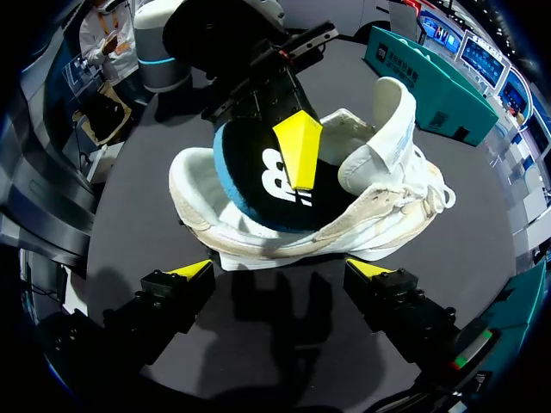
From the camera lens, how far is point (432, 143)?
26.1 centimetres

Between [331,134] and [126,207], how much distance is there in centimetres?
28.4

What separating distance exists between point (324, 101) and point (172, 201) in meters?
0.300

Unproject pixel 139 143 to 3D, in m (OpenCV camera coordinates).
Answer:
(-0.267, -0.104, 0.260)

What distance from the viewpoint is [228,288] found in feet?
0.541

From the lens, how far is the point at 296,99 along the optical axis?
91 millimetres

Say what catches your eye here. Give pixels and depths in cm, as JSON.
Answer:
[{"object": "shoe", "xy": [379, 207], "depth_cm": 9.6}]

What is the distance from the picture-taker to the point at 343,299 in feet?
0.519

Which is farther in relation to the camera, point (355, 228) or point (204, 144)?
point (204, 144)

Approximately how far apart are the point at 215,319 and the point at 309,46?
25.4 cm

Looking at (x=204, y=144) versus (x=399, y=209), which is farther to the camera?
(x=204, y=144)

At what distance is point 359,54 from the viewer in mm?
459

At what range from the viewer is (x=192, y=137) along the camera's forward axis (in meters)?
0.257

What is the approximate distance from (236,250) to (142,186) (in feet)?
0.708

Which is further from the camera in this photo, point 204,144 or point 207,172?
point 204,144

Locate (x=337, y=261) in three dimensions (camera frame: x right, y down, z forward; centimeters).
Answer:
(6.0, 6.7, 17.7)

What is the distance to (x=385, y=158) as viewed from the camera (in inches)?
2.87

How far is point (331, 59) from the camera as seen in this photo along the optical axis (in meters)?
0.406
